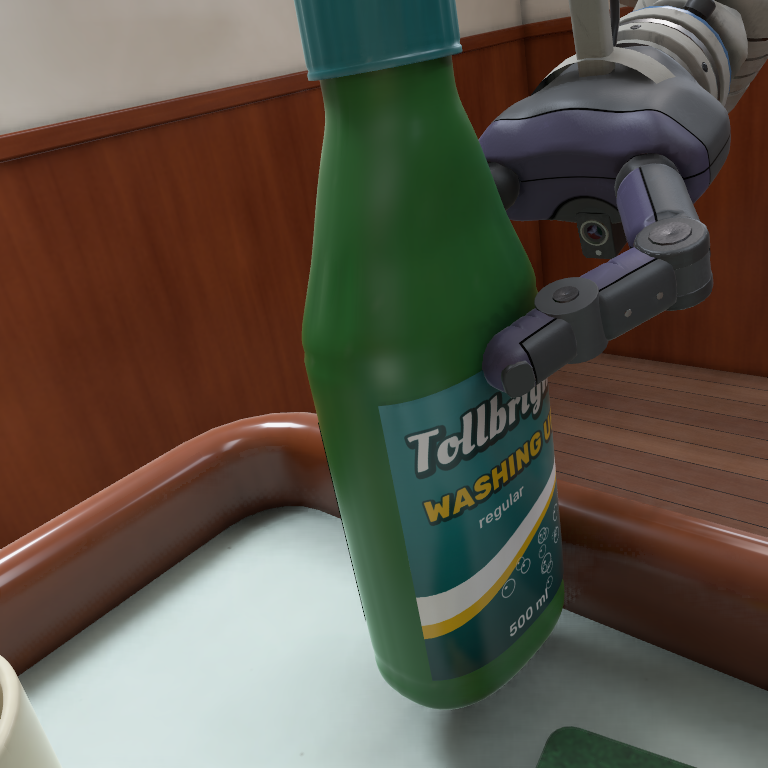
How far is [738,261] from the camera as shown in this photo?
2.131m

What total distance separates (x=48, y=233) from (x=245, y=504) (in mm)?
1066

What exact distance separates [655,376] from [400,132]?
2.348 metres

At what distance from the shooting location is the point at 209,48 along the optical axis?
57.50 inches

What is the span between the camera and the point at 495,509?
0.211 m

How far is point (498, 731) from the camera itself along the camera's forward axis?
258 millimetres

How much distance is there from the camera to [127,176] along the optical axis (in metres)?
1.368

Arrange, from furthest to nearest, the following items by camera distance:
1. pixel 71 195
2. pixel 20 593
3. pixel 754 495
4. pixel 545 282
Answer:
pixel 545 282
pixel 754 495
pixel 71 195
pixel 20 593

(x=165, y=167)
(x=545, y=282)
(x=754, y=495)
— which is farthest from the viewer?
(x=545, y=282)

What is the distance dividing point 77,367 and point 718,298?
1.828 meters

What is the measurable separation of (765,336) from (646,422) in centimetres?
46.1

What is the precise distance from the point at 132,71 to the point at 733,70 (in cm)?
130.2

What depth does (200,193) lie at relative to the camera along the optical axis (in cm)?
149.1

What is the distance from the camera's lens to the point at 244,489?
40.0cm

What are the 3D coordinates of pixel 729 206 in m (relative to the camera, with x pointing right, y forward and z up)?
(0.992, 2.081, 0.510)

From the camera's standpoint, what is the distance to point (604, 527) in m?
0.277

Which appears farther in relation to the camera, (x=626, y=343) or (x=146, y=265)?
(x=626, y=343)

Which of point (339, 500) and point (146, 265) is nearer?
point (339, 500)

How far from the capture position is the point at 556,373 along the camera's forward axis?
2.490 metres

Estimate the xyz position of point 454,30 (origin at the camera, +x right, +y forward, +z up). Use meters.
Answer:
(0.017, 0.174, 0.085)

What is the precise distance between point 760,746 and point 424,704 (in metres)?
0.111

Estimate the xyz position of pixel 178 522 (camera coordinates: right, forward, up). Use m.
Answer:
(-0.106, 0.375, -0.072)

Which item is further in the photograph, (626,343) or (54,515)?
(626,343)
